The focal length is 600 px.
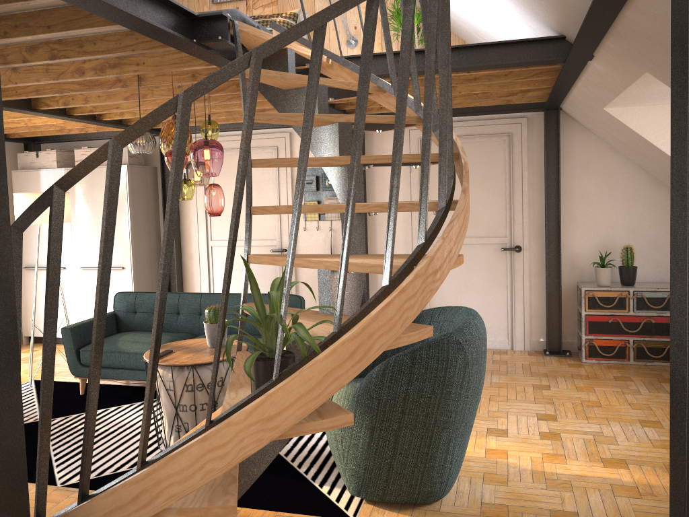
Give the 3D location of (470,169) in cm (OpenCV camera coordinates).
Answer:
(127, -64, 599)

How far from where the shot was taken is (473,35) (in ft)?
17.5

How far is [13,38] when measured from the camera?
275cm

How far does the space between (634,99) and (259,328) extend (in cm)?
329

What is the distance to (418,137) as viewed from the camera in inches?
239

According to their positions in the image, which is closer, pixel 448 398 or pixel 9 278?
pixel 9 278

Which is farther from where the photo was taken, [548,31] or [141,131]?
[548,31]

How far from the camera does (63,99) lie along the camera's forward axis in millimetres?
4745

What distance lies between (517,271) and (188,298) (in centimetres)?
317

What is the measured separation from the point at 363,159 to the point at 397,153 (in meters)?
0.74

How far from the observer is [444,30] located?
2.52 meters

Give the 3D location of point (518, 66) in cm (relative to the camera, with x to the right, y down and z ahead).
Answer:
(107, -103, 368)

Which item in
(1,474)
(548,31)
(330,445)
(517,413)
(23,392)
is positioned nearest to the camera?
(1,474)

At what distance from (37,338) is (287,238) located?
10.5 ft

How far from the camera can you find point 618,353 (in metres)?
5.39

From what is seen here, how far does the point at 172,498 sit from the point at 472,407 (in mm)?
1673

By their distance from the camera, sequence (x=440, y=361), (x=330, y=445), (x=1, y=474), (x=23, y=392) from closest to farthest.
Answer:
1. (x=1, y=474)
2. (x=440, y=361)
3. (x=330, y=445)
4. (x=23, y=392)

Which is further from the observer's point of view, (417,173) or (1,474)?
(417,173)

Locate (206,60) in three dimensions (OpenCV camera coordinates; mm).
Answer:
(-735, -924, 3186)

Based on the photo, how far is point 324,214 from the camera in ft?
21.1

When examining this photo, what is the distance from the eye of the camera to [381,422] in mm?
2914

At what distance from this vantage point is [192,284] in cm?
691

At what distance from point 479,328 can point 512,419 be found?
4.86 feet
